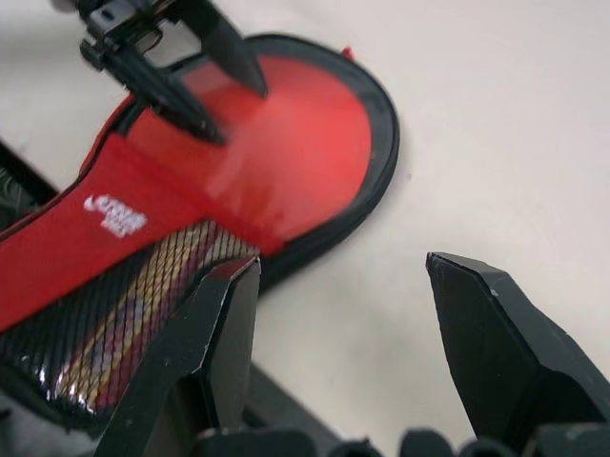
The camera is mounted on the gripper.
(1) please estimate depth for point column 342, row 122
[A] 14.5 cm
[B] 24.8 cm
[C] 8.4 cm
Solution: [B] 24.8 cm
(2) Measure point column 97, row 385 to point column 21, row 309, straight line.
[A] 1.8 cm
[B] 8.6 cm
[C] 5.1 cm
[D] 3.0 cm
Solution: [C] 5.1 cm
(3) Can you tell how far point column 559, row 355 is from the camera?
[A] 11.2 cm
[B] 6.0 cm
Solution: [B] 6.0 cm
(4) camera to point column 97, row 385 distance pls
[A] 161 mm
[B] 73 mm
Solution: [A] 161 mm
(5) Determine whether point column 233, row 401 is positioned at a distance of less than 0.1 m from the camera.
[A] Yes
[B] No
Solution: [A] Yes
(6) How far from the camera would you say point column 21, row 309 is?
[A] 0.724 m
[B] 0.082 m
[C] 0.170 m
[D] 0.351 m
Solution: [C] 0.170 m
